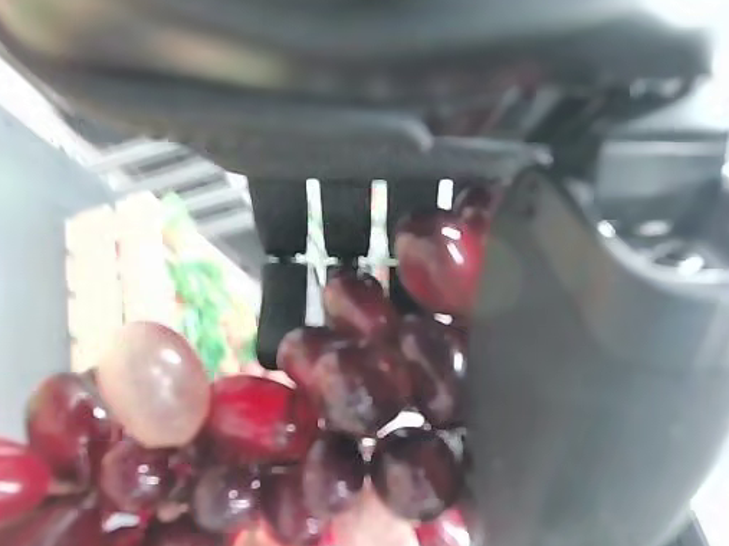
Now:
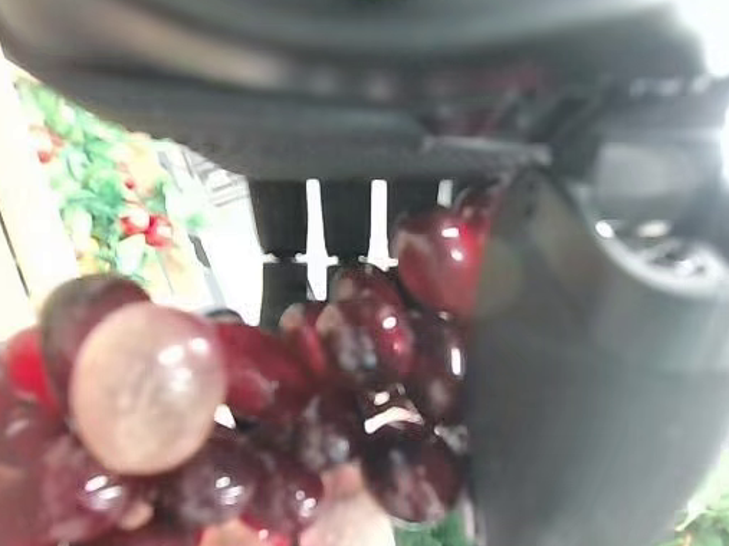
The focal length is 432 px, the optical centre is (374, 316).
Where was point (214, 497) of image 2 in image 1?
moved
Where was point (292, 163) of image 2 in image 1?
on the gripper
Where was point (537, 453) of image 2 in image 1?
on the gripper
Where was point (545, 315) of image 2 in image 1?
on the gripper
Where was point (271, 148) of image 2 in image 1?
on the gripper
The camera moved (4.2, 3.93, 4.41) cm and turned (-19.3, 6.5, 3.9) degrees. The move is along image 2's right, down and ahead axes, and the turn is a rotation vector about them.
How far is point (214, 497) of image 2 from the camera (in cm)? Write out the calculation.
In image 1: it moved, so can't triangulate
Estimated depth ≈ 8.0 cm
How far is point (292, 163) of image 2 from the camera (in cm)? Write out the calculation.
In image 1: it moves with the camera, so can't triangulate
Estimated depth ≈ 7.2 cm
